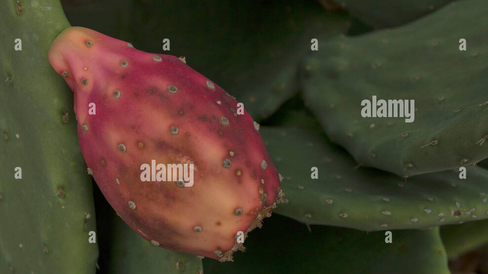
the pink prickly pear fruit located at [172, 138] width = 4.0 centimetres
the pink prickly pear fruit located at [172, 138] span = 6.8 centimetres
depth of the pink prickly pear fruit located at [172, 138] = 22.3 centimetres
